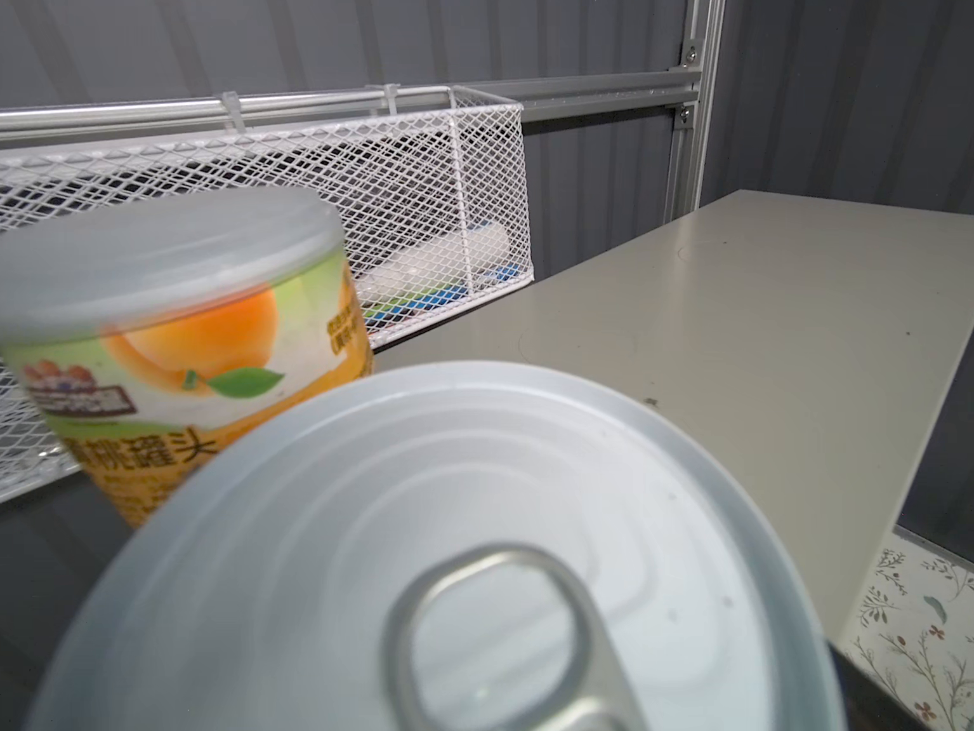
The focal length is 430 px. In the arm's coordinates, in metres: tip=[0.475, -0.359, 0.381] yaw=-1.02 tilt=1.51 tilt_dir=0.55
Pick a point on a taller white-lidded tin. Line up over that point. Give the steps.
Taller white-lidded tin: at (231, 640)
Where the gripper would land: (524, 664)
Gap right in the picture ≈ -0.046 m
Gap up in the picture ≈ -0.015 m (as if seen from straight overhead; perspective puts the point's pixel above the landing spot)
Picture right, in the arm's axes = (cos(yaw), sin(yaw)) = (cos(-1.02), sin(-1.02)) = (0.523, -0.852)
Picture up, in the arm's axes = (-sin(yaw), cos(yaw)) = (0.852, 0.523)
Move = gap right × picture right + gap up × picture up = -0.046 × (0.523, -0.852) + (-0.015) × (0.852, 0.523) = (-0.037, 0.031) m
New position = tip + move = (0.475, -0.359) + (-0.037, 0.031) = (0.438, -0.328) m
Length of the move = √((-0.037)² + 0.031²) = 0.048 m
Lined up before moving (within 0.02 m)? 0.048 ≥ 0.02, so no
